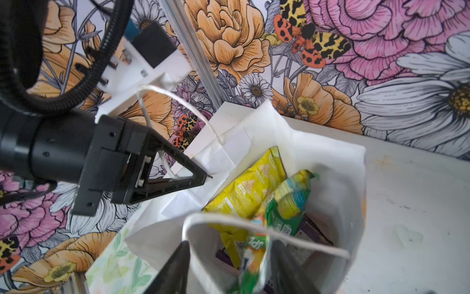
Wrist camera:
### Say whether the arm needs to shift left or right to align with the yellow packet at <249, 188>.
Right.

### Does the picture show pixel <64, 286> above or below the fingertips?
Below.

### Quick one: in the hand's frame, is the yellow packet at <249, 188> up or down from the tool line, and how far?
Down: 43 mm.

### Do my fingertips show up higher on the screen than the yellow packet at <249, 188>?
No.

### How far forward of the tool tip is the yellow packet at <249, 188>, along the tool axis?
108 mm.

